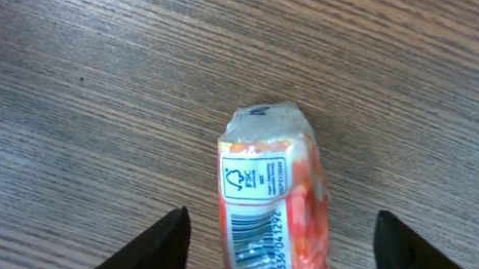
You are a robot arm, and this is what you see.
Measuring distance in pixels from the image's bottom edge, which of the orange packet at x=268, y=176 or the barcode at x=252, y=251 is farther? the orange packet
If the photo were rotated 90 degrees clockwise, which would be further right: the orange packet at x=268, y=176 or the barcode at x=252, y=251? the orange packet
